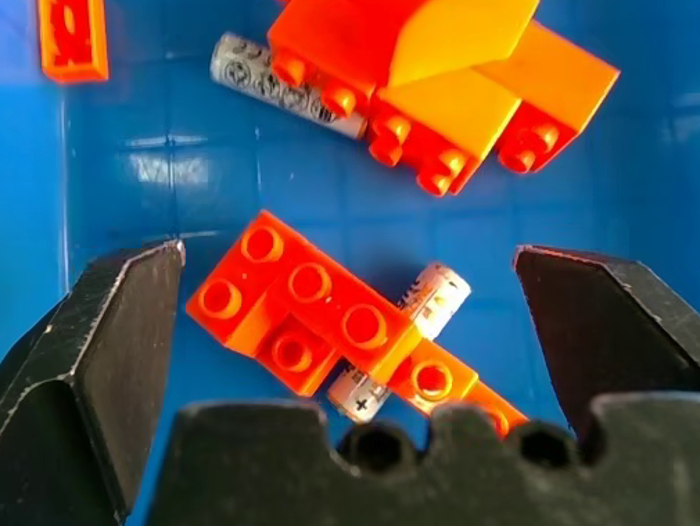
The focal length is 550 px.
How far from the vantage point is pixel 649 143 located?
16.2cm

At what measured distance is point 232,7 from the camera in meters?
0.162

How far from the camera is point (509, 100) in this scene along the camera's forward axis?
0.138 meters

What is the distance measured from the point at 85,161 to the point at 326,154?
0.072m

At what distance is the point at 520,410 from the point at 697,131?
92 millimetres

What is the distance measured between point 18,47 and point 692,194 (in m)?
0.187

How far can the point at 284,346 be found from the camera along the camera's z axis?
0.467ft

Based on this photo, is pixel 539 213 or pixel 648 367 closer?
pixel 648 367

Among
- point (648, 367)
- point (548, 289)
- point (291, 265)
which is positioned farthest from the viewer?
point (291, 265)

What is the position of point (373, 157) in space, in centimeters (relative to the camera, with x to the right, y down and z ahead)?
(0.7, -3.1, 16.3)

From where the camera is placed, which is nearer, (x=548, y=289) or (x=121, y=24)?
(x=548, y=289)

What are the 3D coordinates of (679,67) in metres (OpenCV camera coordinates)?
(0.093, -0.056, 0.159)

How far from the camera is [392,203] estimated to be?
16.3 cm

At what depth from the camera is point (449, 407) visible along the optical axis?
0.192ft

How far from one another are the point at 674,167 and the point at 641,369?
0.111 metres

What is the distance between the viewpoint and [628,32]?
0.163 meters

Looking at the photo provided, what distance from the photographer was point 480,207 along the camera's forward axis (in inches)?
6.46
